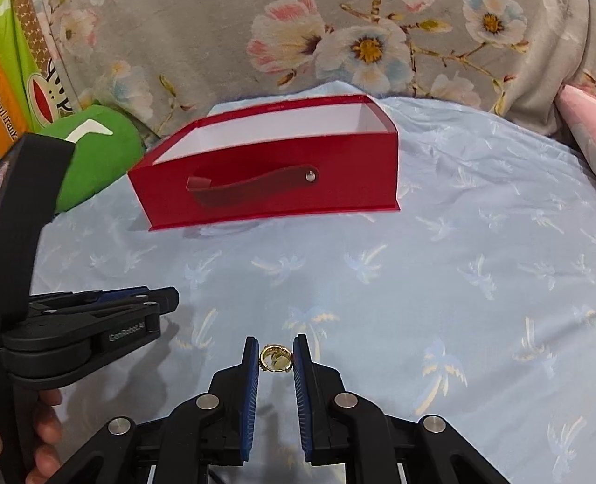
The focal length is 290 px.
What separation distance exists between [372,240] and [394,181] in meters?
0.076

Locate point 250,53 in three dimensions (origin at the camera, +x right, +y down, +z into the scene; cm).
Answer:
(-9.7, -42.8, 54.6)

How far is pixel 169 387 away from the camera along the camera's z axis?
176 millimetres

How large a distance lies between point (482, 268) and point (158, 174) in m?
0.363

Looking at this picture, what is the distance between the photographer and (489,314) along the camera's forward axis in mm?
189

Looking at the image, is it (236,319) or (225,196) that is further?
(225,196)

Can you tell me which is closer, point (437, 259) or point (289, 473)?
point (289, 473)

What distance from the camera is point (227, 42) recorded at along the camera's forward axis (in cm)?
52.2

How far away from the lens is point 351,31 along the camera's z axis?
1.604 ft

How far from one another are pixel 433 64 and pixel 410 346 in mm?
619

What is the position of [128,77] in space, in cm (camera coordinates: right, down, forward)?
(-41.5, -43.7, 55.5)

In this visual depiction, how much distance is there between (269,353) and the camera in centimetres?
12.1

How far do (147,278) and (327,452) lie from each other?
10.98 inches

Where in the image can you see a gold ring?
(275, 358)

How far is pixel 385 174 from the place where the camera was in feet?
0.976

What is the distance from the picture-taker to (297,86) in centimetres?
60.9

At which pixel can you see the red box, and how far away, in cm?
(271, 172), 30.4 cm

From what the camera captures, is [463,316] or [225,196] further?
[225,196]

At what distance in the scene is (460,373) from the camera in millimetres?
157
